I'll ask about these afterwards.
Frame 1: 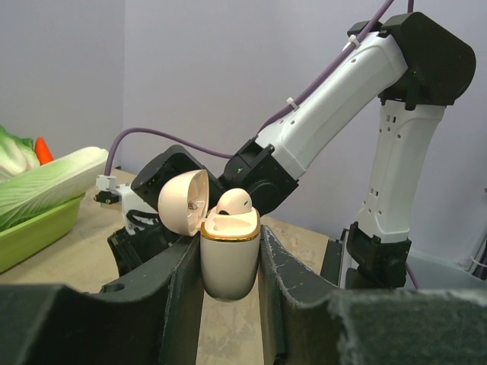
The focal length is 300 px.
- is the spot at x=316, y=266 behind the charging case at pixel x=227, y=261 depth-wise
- yep
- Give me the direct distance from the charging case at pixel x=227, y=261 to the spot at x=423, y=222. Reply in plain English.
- A string stretched from the charging case at pixel x=227, y=261 to the spot at x=423, y=222 would measure 74.0 centimeters.
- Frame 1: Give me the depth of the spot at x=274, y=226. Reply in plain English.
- The depth of the spot at x=274, y=226 is 74.5 centimeters.
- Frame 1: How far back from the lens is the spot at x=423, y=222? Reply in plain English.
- The distance between the camera and the spot at x=423, y=222 comes out to 70.3 centimeters.
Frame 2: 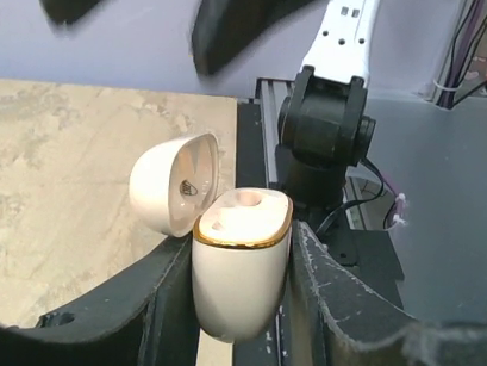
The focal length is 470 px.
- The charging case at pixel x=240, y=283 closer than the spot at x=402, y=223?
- yep
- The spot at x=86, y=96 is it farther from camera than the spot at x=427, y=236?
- yep
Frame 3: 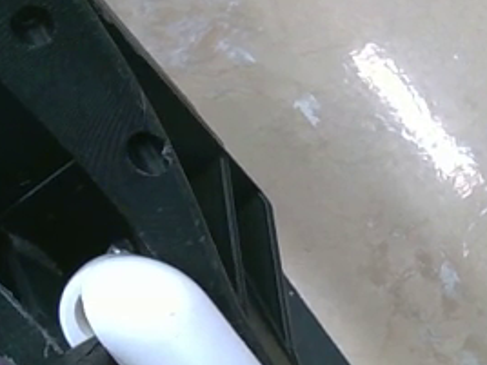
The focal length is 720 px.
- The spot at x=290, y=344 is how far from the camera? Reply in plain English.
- In camera coordinates, the spot at x=290, y=344 has a depth of 18.4 centimeters.
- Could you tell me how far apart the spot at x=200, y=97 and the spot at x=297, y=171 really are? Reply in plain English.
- In the real scene, the spot at x=200, y=97 and the spot at x=297, y=171 are separated by 8.0 centimeters, point to point.
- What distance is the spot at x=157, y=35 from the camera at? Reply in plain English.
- Relative to the camera, the spot at x=157, y=35 sits at a depth of 47.9 centimeters.
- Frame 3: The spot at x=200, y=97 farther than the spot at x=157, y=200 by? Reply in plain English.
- Depth-wise, the spot at x=200, y=97 exceeds the spot at x=157, y=200 by 30.1 centimeters.
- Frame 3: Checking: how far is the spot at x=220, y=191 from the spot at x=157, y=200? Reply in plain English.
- Taking depth into account, the spot at x=220, y=191 and the spot at x=157, y=200 are 3.6 centimeters apart.
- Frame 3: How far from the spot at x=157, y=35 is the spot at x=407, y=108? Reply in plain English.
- The estimated distance from the spot at x=157, y=35 to the spot at x=407, y=108 is 17.0 centimeters.
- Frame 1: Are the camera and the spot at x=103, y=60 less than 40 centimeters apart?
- nope
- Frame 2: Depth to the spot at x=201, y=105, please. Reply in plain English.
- The estimated depth of the spot at x=201, y=105 from the camera is 68.3 centimeters.
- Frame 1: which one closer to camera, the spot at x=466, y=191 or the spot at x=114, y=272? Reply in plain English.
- In the comparison between the spot at x=466, y=191 and the spot at x=114, y=272, the closer to the camera is the spot at x=114, y=272.
